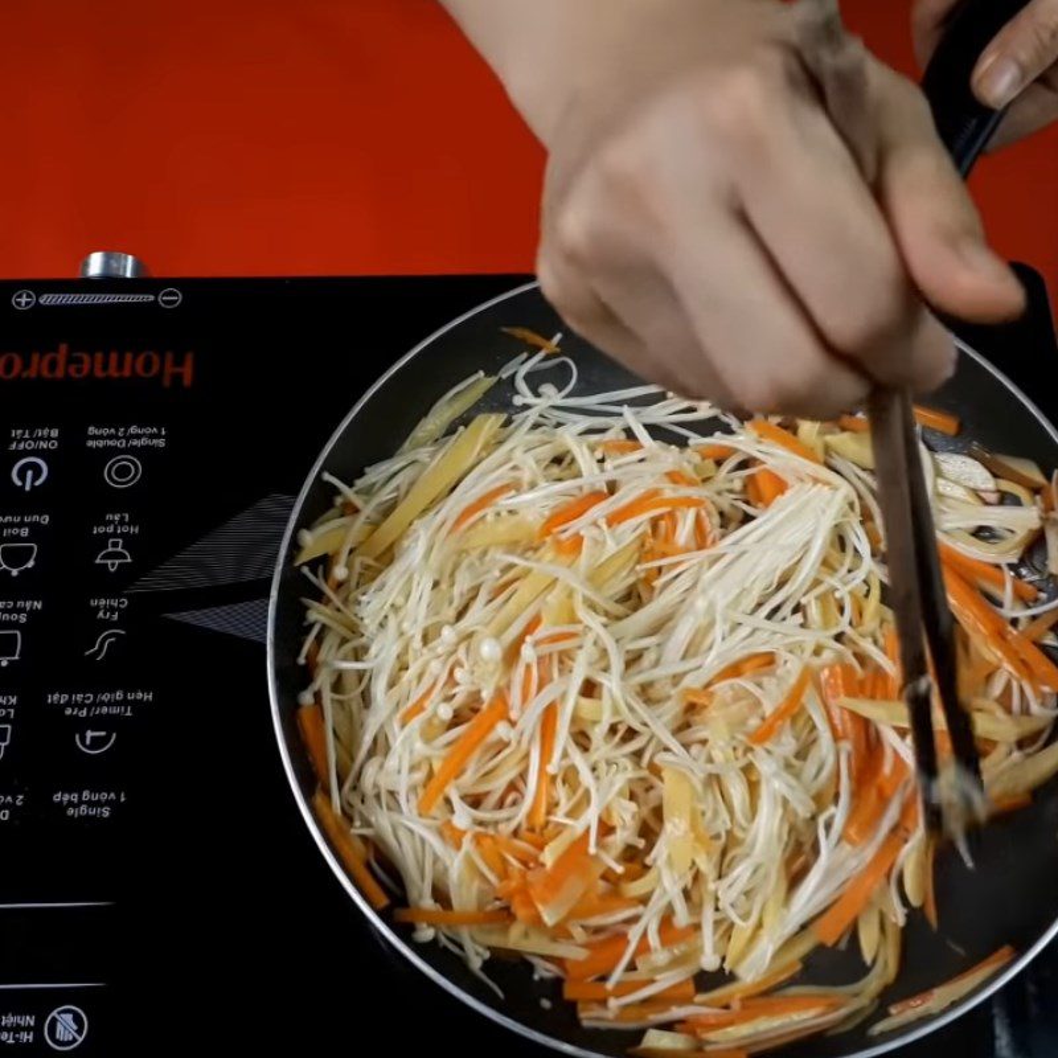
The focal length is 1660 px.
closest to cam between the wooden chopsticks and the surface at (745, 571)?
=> the wooden chopsticks
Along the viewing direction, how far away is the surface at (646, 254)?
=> about 43.7cm
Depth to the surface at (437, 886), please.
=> about 66.7cm
